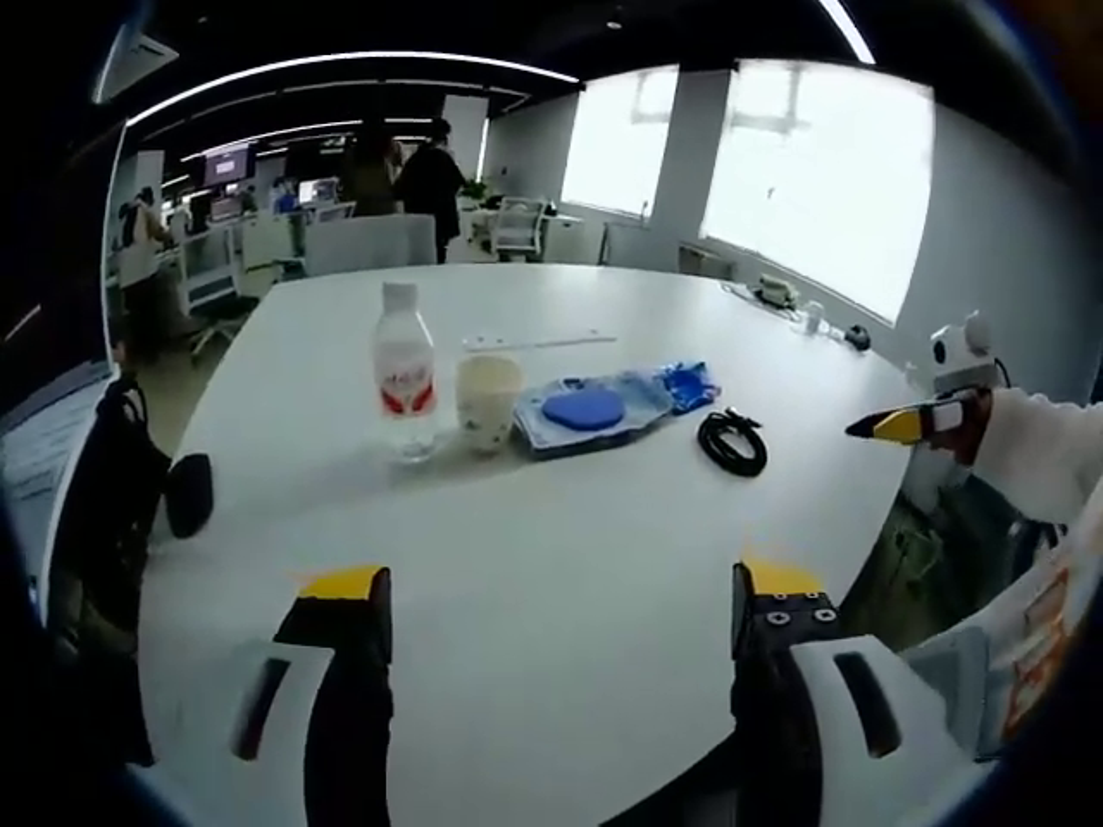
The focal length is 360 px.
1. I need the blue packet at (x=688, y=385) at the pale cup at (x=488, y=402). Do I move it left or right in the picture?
Left.
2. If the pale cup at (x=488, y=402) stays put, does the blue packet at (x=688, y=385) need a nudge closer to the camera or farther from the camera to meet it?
Closer.
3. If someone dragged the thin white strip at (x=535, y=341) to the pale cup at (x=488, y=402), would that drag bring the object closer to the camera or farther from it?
Closer.
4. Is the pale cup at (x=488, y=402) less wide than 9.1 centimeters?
Yes.
